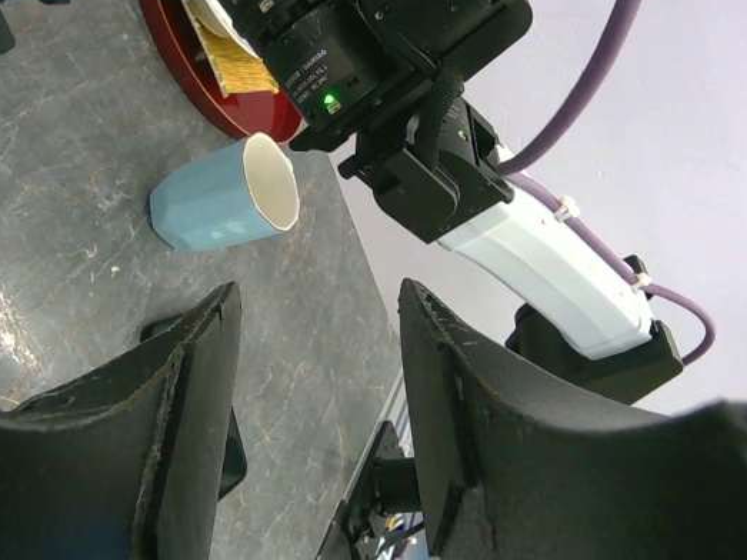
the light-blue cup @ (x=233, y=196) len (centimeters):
12
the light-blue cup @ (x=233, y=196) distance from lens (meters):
0.43
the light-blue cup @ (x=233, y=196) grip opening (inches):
3
